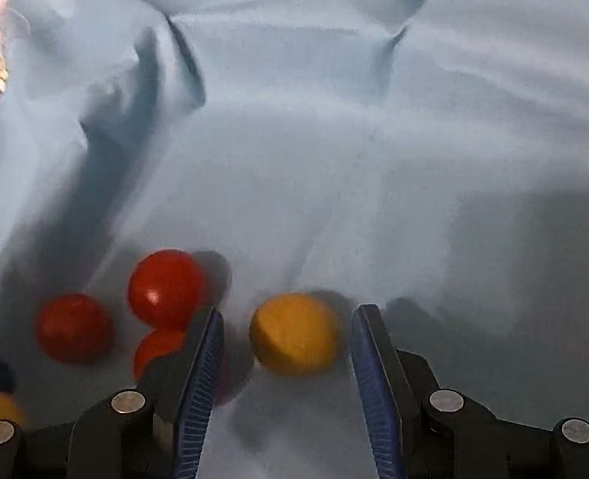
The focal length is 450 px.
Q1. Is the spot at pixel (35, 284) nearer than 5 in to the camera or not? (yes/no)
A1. no

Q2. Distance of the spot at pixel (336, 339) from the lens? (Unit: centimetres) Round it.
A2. 13

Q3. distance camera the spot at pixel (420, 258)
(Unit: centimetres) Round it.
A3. 14

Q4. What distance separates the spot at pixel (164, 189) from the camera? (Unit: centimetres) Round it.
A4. 18

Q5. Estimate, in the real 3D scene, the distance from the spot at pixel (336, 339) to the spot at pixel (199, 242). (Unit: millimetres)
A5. 67

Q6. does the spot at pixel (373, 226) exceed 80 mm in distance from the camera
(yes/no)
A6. yes

